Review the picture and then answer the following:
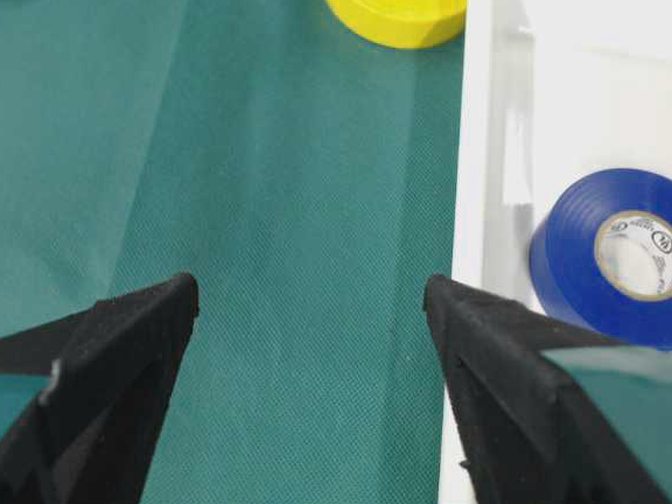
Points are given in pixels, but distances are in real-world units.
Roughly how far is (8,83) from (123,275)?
100 mm

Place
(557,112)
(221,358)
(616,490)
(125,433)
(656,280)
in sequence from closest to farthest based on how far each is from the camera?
(616,490) → (125,433) → (221,358) → (656,280) → (557,112)

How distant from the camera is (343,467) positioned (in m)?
0.266

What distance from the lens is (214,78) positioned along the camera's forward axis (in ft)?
1.066

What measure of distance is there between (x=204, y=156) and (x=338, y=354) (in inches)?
3.87

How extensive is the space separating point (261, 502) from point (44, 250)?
0.409 feet

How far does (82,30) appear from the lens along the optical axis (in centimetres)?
32.8

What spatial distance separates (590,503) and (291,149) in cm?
24.9

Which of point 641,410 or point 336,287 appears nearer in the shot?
point 641,410

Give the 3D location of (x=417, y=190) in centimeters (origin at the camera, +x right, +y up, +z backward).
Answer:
(3.3, 2.5, -31.2)

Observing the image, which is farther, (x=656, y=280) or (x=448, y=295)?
(x=656, y=280)

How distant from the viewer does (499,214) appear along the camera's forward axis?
1.014 ft

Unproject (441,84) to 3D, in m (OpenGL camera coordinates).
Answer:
(0.046, 0.073, -0.333)

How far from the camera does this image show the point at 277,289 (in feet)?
0.951

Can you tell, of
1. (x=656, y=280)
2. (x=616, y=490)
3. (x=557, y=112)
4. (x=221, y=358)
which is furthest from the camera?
(x=557, y=112)

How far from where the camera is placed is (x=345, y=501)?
261 millimetres

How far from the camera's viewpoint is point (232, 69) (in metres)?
0.328

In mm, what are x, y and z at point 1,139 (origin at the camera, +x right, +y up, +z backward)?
(-134, 45, -304)

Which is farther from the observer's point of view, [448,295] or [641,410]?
[448,295]

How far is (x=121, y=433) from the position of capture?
0.123 metres

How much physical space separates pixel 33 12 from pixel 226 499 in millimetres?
223

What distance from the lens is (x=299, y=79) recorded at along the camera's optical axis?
0.329 m
